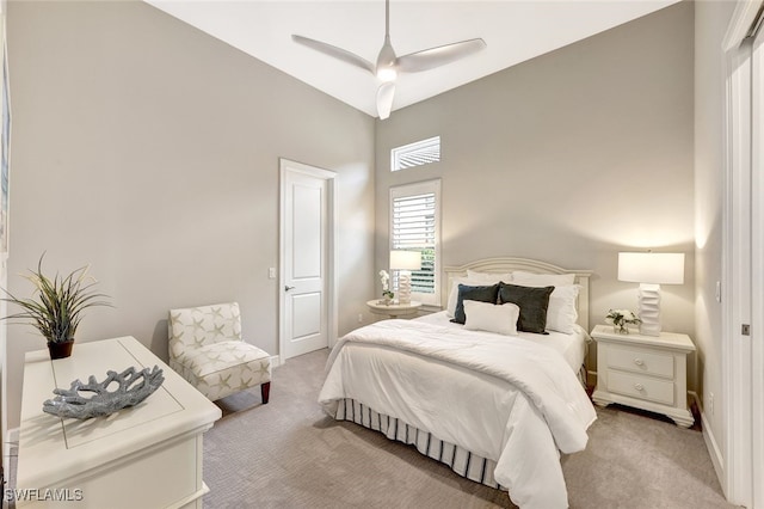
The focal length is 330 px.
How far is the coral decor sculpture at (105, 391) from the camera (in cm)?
102.6
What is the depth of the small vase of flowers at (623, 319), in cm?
287.3
